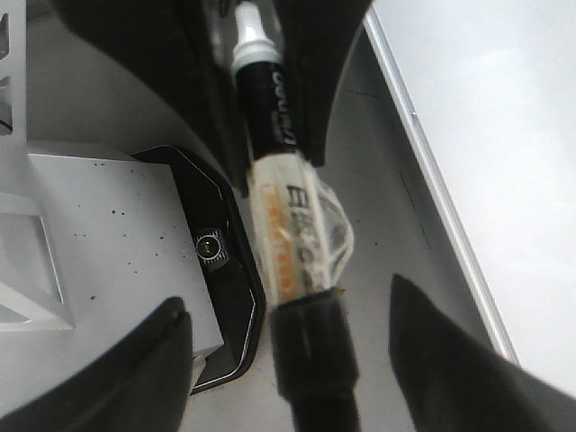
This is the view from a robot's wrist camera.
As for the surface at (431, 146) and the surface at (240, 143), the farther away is the surface at (431, 146).
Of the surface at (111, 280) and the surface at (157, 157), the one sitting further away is the surface at (157, 157).
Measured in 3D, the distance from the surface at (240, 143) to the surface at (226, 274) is 83.6 cm.
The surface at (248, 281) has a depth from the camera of 97.7 cm.
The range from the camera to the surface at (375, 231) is 106.8 cm.
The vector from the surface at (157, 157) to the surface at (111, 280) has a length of 41.5 cm.
